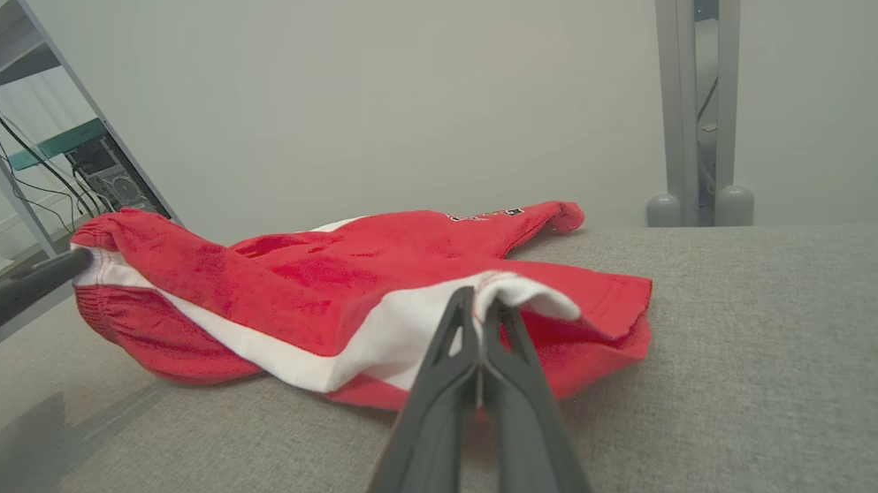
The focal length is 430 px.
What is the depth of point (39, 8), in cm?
74.2
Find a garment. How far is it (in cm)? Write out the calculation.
Location: (205, 290)
Edge pixels: (80, 311), (647, 302)
Apparent size = sqrt((647 - 80)^2 + (311 - 302)^2) = 567 px
True size: about 27.6 cm
Depth = focal length * true size / apparent size = 430 * 27.6 / 567 = 20.9 cm
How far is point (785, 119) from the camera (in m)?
0.45
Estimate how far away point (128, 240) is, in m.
0.22
